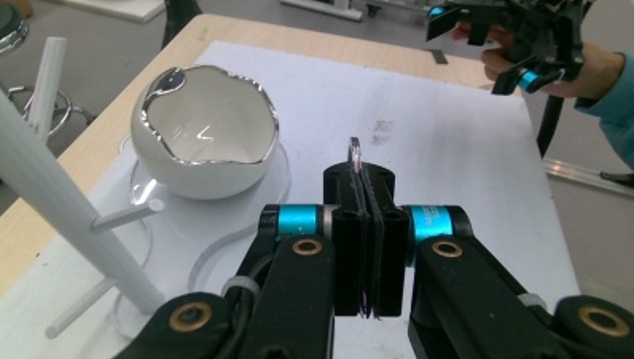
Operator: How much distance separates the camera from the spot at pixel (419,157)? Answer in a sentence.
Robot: Looking through the camera, the spot at pixel (419,157) is about 43.0 centimetres away.
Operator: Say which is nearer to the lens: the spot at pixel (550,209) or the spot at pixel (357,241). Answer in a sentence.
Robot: The nearer to the camera, of the spot at pixel (550,209) and the spot at pixel (357,241), is the spot at pixel (357,241).
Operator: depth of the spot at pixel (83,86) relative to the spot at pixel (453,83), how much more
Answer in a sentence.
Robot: The additional distance from the camera to the spot at pixel (83,86), beyond the spot at pixel (453,83), is 86.9 centimetres.
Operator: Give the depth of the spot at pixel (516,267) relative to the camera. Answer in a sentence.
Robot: By my estimate, the spot at pixel (516,267) is 34.2 centimetres from the camera.
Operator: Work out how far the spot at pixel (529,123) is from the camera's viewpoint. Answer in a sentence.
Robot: Along the camera's viewing axis, the spot at pixel (529,123) is 49.0 centimetres out.
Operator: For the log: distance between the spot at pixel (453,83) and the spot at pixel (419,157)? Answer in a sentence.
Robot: A string stretched from the spot at pixel (453,83) to the spot at pixel (419,157) would measure 21.1 centimetres.
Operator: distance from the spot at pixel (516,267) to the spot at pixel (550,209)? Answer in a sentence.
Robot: The segment joining the spot at pixel (516,267) and the spot at pixel (550,209) has a length of 10.1 centimetres.
